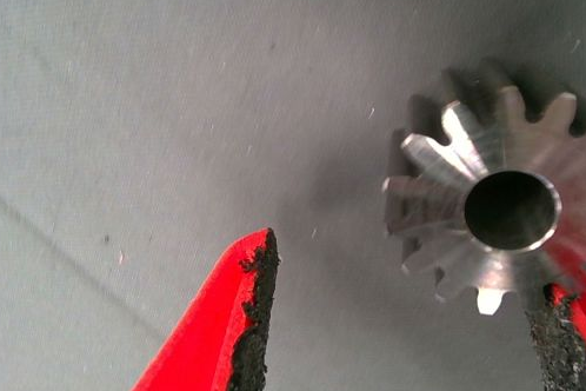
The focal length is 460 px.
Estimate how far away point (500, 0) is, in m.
0.089
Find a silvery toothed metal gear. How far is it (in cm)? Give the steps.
Location: (503, 209)
Endpoints: (477, 290), (558, 93)
Size in pixels = √((558 - 477)² + (290 - 93)²) = 213 px
Physical size ≈ 3.8 cm
Depth = focal length · physical size / size in pixels = 460 · 3.8 / 213 = 8.2 cm
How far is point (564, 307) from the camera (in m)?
0.076
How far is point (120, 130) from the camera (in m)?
0.109
